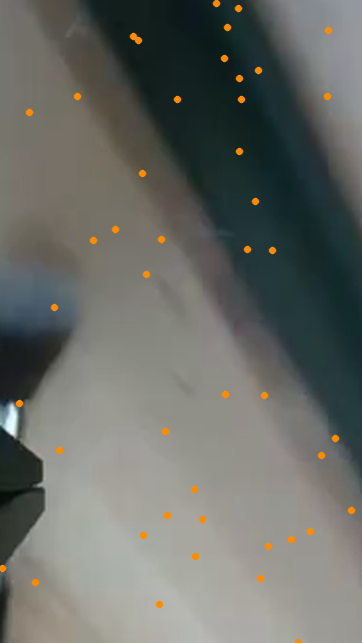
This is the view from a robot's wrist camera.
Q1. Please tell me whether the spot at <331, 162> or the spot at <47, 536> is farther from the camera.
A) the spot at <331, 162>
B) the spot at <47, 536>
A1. B

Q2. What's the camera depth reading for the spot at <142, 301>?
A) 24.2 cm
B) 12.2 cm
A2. B

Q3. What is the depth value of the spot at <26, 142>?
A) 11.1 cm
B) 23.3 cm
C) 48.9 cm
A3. A

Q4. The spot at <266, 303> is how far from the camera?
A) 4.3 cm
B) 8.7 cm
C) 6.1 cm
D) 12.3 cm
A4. D

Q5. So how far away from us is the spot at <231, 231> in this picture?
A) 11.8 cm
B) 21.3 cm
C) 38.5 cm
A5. A

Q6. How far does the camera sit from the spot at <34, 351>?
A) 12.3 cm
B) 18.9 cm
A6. A

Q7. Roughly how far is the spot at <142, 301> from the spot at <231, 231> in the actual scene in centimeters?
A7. 2.0 cm

